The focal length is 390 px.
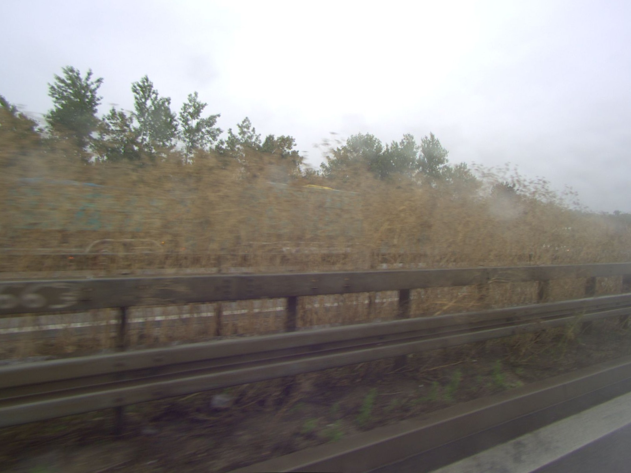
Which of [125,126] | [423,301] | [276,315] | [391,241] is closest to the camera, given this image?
[125,126]

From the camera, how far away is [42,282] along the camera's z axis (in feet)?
8.63

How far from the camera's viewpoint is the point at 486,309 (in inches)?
150

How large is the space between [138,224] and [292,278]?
1376mm

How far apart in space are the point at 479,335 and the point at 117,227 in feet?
11.9

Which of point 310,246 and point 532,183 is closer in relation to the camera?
point 310,246

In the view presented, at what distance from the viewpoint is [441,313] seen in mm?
3846

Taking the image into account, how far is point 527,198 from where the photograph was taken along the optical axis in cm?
582

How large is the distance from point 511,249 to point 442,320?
217 cm

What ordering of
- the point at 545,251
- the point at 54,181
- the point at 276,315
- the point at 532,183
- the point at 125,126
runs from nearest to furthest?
the point at 54,181, the point at 125,126, the point at 276,315, the point at 532,183, the point at 545,251

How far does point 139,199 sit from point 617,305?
23.8 ft

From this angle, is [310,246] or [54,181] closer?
[54,181]

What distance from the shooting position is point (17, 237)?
2851 millimetres

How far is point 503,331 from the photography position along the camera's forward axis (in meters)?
4.38

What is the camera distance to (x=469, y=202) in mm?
5010

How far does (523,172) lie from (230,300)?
181 inches

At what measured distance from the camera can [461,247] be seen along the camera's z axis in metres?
5.14

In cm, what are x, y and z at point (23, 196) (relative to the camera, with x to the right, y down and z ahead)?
(-222, -29, 286)

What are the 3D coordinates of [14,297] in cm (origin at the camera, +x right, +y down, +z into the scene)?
(-171, 33, 213)

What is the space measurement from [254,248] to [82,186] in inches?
57.4

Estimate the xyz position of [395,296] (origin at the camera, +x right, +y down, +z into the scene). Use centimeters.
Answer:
(99, 72, 488)

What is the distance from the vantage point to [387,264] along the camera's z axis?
4327 mm

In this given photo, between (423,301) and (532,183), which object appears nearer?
(423,301)
